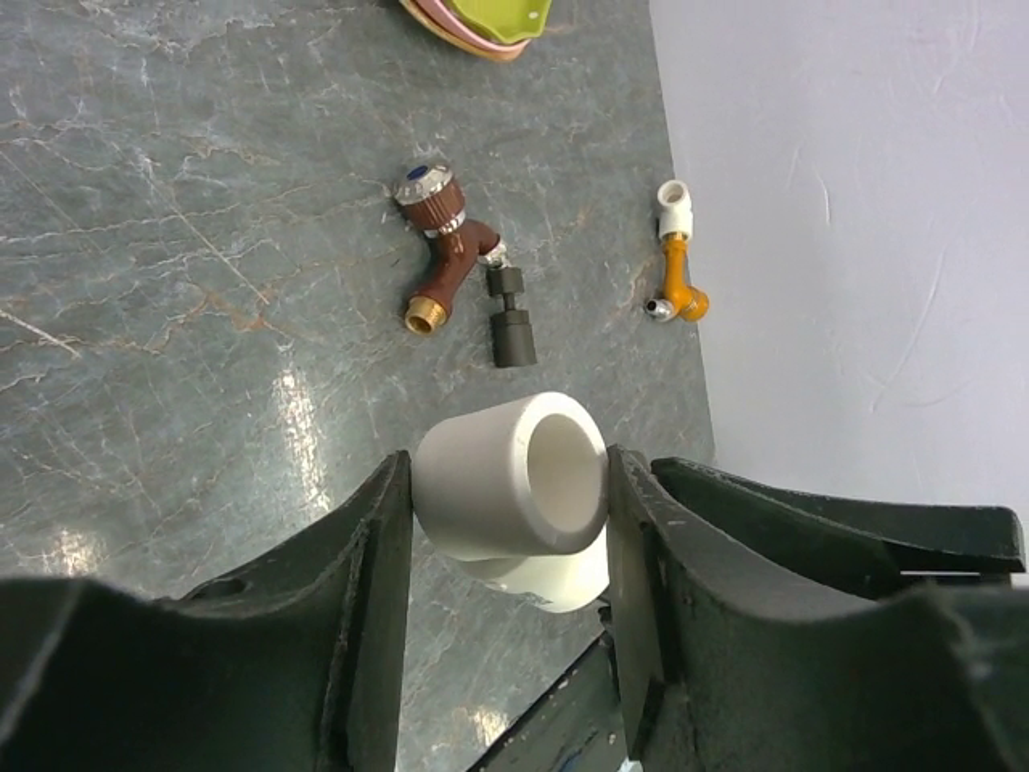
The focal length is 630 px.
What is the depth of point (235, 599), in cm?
7.2
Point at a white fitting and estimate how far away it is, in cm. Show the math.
Pixel: (508, 478)
Edge pixels: (504, 403), (515, 557)
Apparent size = √((515 - 504)² + (557 - 403)²) = 154 px
True size ≈ 3.2 cm
Depth = focal length × true size / apparent size = 630 × 3.2 / 154 = 13.1 cm
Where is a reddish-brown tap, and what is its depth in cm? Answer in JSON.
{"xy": [430, 197], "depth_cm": 37.3}
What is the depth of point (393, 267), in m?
0.386
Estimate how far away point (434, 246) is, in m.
0.413
